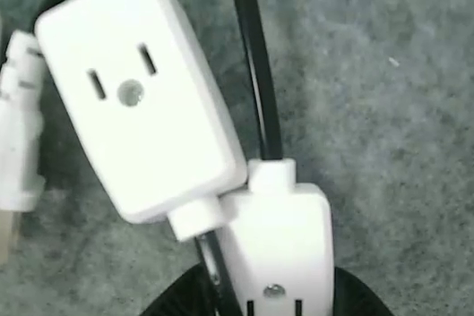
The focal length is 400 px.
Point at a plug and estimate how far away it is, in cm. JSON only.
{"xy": [277, 249], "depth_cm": 11.7}
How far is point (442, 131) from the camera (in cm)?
12.1
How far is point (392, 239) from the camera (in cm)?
12.8
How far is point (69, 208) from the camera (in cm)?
12.4
